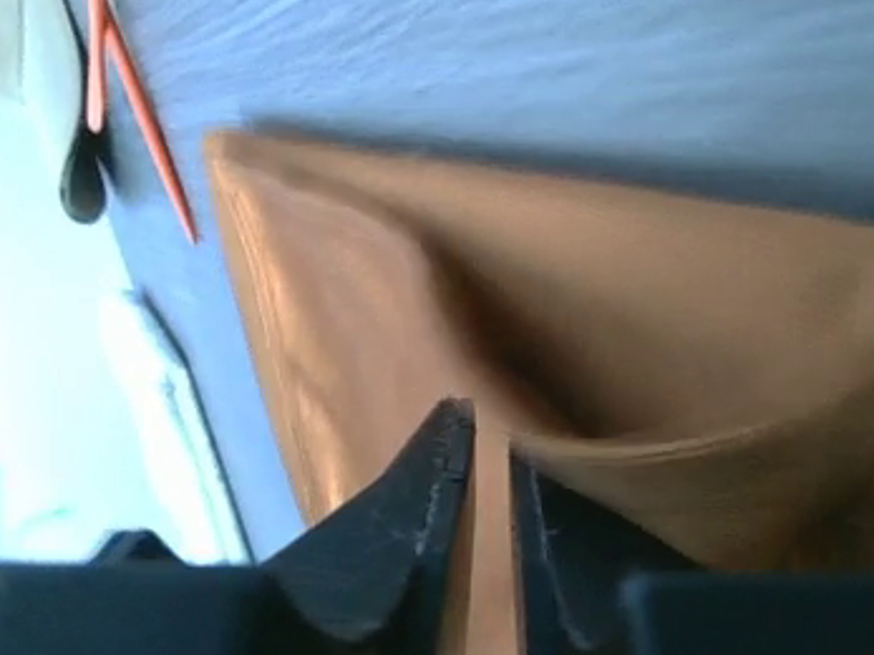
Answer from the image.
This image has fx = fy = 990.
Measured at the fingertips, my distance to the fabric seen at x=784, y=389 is 6.1 cm.
